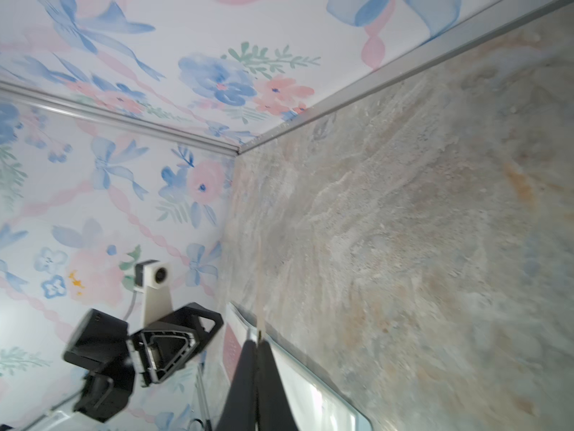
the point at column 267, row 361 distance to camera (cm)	7.9
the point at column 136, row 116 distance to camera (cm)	66.5
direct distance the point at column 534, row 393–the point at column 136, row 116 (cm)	86.0
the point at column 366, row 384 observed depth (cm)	25.4
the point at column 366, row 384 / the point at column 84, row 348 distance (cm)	36.4
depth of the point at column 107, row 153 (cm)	67.1
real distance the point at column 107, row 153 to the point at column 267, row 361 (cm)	82.7
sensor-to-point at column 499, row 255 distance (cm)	18.1
